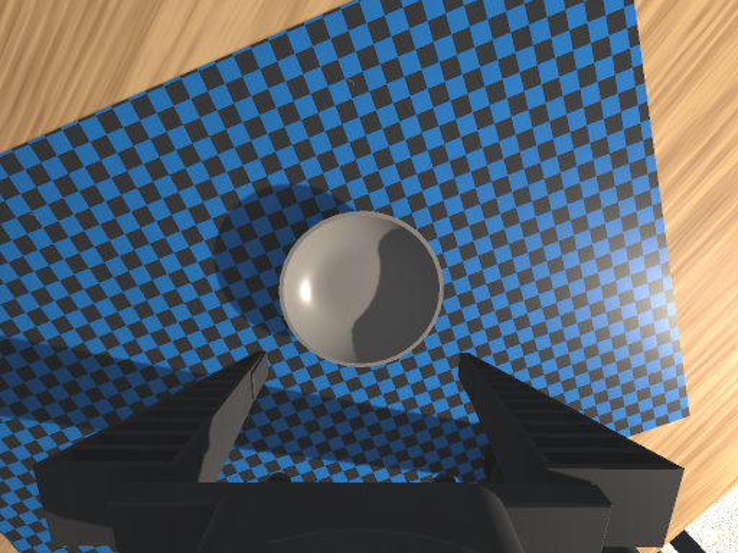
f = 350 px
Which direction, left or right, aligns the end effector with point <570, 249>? Right
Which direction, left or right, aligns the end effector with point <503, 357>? Right
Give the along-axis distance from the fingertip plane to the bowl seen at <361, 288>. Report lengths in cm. 12.7 cm
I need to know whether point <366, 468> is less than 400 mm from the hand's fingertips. Yes
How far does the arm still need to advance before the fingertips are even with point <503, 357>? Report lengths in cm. 13.9 cm
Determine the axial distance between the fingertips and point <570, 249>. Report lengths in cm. 13.7 cm
